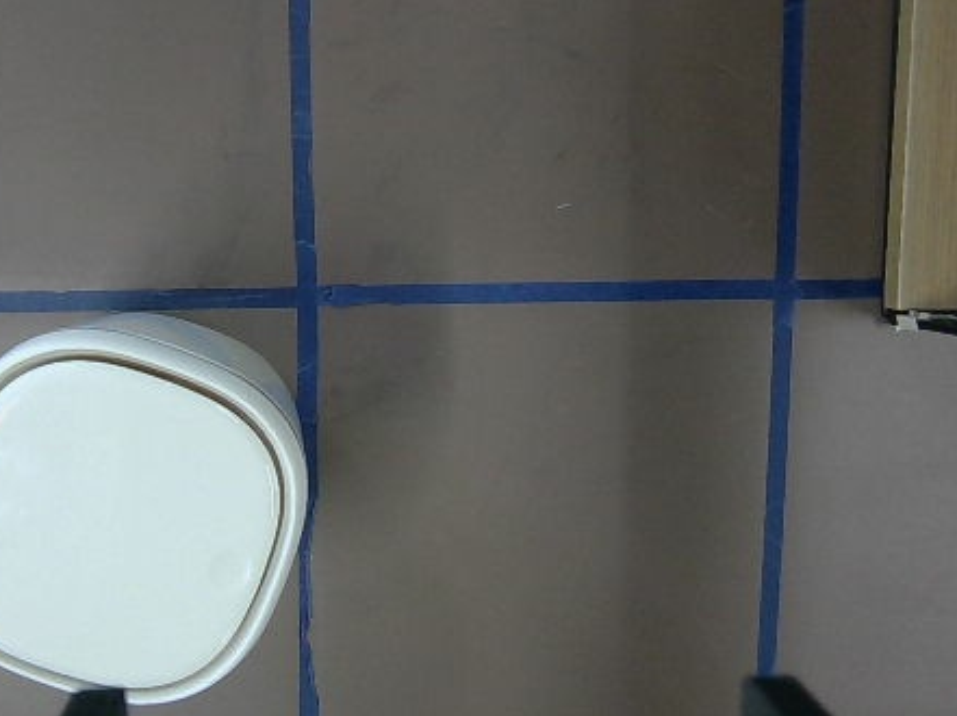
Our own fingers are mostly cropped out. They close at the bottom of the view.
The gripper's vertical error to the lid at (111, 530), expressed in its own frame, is 27mm down.
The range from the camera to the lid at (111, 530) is 357mm.
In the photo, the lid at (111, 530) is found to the left of the gripper.
